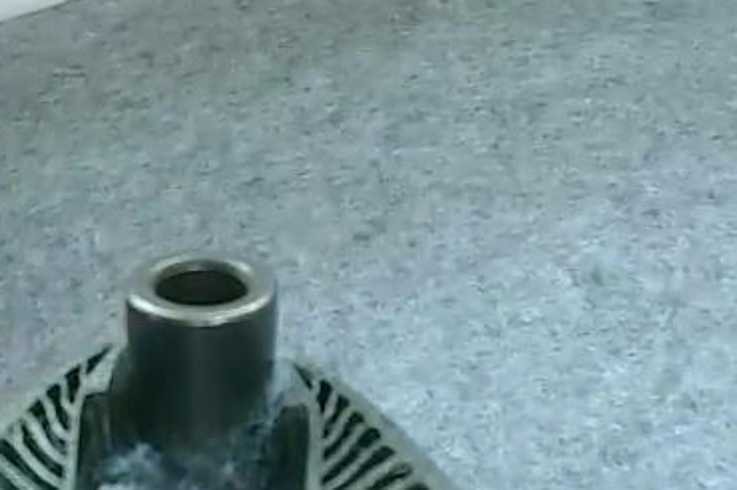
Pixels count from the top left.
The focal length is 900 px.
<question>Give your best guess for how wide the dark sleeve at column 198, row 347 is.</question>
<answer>1.8 cm</answer>
